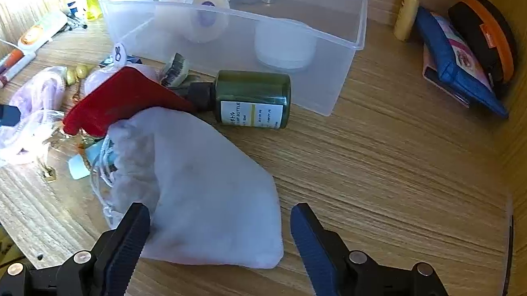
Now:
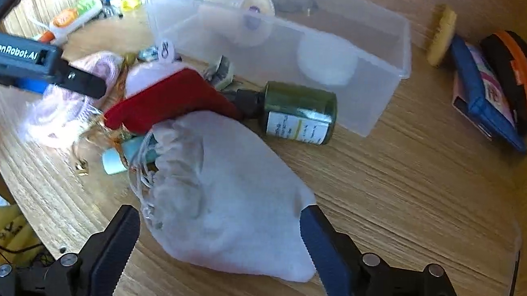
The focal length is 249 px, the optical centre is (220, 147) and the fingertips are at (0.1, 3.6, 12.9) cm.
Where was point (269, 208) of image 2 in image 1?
[229, 197]
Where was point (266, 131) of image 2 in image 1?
[222, 121]
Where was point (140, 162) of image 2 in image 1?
[101, 164]
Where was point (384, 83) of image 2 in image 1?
[341, 59]
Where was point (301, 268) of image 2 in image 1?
[268, 255]
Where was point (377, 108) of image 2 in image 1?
[337, 86]
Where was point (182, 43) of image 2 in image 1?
[141, 46]
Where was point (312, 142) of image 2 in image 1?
[270, 127]
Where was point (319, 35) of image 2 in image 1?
[273, 21]
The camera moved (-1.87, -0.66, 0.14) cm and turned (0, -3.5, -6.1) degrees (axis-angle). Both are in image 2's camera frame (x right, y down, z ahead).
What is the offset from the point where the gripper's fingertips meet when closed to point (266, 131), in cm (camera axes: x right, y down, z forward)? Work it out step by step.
Match in image 1: (222, 121)
Lens distortion: small
With the camera's turn undone = (222, 121) rotated by (0, 3.5, 6.1) degrees = (240, 122)
Disparity in x = 240 − 266 = -26 px
Pixels from centre = 240 − 220 = 20 px
Depth = (focal length × move right − pixels from centre × move ahead) / disparity = (249 × (-1.87) − 20 × 0.14) / (-26) = (-465.63 − 2.8) / (-26) = -468.43 / (-26) = 18.0 cm
Right of the camera = (x − centre x) × depth / focal length = (266 − 220) × 18.0 / 249 = 3.3 cm
Down from the camera = (y − centre y) × depth / focal length = (131 − 147) × 18.0 / 249 = -1.2 cm
Offset = (right, down, depth) − fingertips = (3.3, -1.2, 18.0) − (0.1, 3.6, 12.9) = (3.2, -4.8, 5.1) cm
Would closing now pinch that exact spot? no
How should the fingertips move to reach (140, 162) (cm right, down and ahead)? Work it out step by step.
Match in image 1: (101, 164)
Lens distortion: too large to triangulate
Estimated depth ≈ 15.6 cm
Right of the camera ≈ -5.2 cm
Down from the camera ≈ 1.0 cm
Offset = (right, down, depth) − fingertips = (-5.2, 1.0, 15.6) − (0.1, 3.6, 12.9) = (-5.3, -2.6, 2.7) cm
Would closing now pinch that exact spot? no
